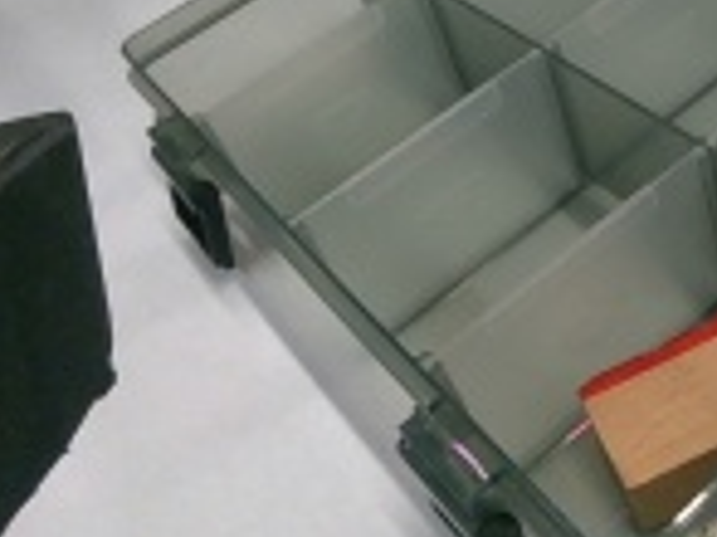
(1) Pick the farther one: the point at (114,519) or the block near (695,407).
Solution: point at (114,519)
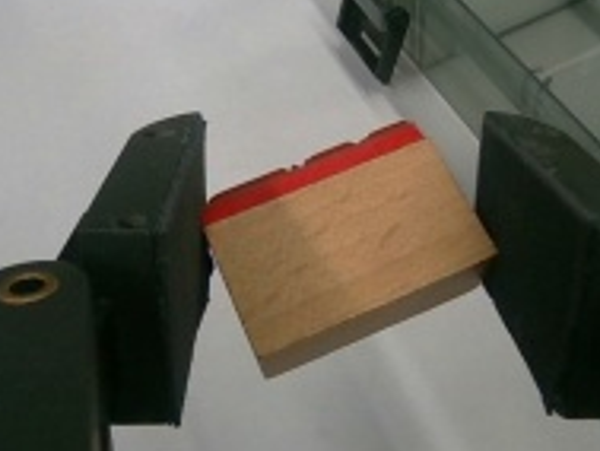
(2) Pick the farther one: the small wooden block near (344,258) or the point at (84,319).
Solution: small wooden block near (344,258)
